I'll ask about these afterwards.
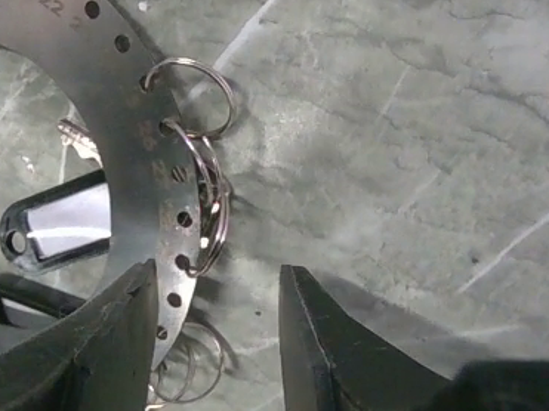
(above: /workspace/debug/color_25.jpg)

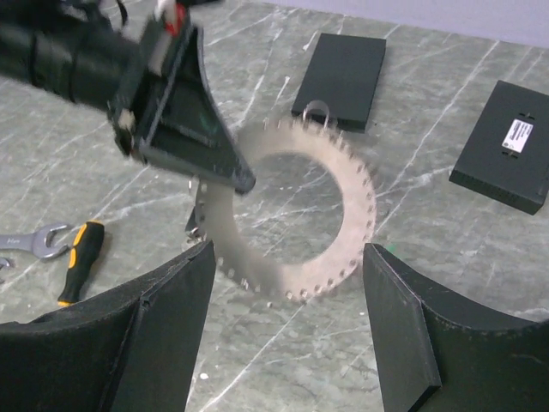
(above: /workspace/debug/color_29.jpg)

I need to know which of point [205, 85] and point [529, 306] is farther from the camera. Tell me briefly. Comparing how far point [205, 85] and point [529, 306] are from the camera, the farther is point [529, 306].
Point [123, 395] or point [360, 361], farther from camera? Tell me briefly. Between point [123, 395] and point [360, 361], the greater distance from the camera belongs to point [360, 361].
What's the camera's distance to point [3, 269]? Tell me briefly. In this image, the depth of point [3, 269] is roughly 48.5 centimetres.
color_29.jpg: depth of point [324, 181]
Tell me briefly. Looking through the camera, point [324, 181] is about 46.2 centimetres away.
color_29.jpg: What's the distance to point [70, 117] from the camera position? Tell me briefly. Point [70, 117] has a depth from the camera of 59.9 centimetres.
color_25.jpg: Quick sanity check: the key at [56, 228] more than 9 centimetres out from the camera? Yes.
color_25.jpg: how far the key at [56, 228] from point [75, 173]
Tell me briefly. The key at [56, 228] and point [75, 173] sit about 1.6 centimetres from each other.
